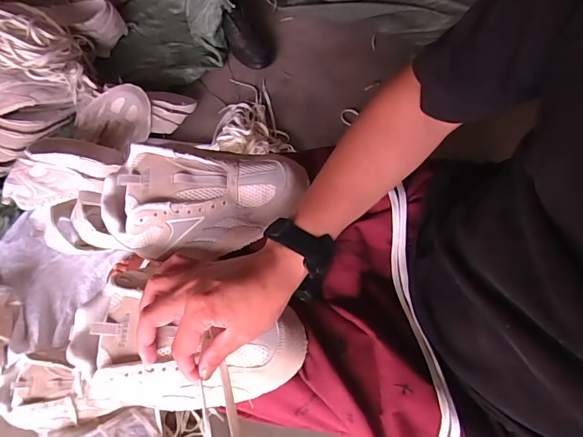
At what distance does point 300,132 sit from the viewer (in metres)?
1.11

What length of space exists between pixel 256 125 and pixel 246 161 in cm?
62.5

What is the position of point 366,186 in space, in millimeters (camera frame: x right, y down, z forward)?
(70, -31, 384)

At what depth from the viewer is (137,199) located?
44.0cm

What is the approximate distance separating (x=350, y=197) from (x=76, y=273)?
806 millimetres

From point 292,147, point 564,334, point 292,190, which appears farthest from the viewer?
point 292,147

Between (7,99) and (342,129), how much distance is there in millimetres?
822

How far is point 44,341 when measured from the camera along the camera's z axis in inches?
34.58

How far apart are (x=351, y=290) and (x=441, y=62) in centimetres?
24.8

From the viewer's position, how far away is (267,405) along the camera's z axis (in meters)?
0.42

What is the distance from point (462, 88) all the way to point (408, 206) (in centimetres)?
17.6

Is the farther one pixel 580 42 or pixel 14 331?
pixel 14 331

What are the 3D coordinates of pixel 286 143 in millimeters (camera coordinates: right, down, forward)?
(-13, -200, 1074)

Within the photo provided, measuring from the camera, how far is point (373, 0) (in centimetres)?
103.8

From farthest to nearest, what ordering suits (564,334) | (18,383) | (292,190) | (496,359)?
1. (18,383)
2. (292,190)
3. (496,359)
4. (564,334)

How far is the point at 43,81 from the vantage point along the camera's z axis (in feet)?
3.14

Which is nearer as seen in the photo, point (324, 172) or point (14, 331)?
point (324, 172)

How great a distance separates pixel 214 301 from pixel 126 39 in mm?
1203

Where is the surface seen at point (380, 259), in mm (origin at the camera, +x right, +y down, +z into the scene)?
(106, 49, 486)

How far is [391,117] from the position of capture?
1.224 feet

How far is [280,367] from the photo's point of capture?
15.46 inches

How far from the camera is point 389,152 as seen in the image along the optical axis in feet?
1.25

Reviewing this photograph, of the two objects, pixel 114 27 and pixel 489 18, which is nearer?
pixel 489 18
